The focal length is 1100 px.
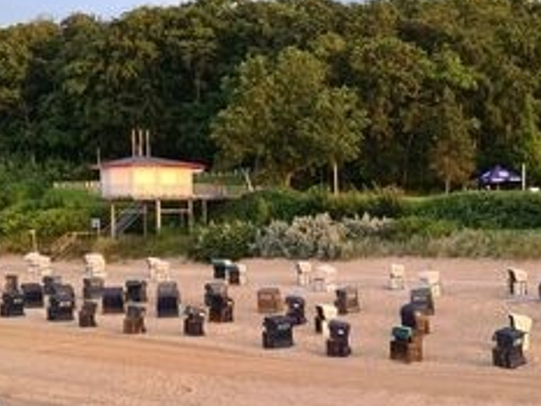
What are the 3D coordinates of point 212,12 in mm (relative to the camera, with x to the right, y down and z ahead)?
(-3135, -10533, 62792)

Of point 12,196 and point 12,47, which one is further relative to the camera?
point 12,47

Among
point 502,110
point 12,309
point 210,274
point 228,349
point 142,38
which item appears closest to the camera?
point 228,349

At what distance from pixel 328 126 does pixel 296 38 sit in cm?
1290

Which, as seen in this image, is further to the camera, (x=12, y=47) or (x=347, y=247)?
(x=12, y=47)

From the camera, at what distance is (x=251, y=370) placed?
68.8ft

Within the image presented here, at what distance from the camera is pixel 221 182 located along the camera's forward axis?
4887 centimetres

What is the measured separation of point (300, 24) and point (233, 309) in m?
33.0

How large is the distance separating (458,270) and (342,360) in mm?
12624

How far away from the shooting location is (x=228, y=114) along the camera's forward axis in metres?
48.5

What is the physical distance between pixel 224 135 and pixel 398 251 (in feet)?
45.4

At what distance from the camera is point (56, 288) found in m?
30.1

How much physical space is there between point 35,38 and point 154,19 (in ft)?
39.3

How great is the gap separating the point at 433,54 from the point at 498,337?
3492 centimetres

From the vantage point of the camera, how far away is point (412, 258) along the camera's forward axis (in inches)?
1406

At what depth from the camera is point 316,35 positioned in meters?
56.9

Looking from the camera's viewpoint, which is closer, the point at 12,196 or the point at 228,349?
the point at 228,349

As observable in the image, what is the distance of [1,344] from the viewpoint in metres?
26.0

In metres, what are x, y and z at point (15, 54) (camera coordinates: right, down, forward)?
(-15.30, -8.91, 69.44)

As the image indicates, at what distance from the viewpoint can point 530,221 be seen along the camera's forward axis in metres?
37.9

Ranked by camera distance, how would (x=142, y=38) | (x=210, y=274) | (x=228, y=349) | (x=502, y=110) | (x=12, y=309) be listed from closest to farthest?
(x=228, y=349) < (x=12, y=309) < (x=210, y=274) < (x=502, y=110) < (x=142, y=38)

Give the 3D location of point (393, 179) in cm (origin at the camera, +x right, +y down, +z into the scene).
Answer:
(585, -111, 5226)

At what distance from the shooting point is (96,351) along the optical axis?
24.1m
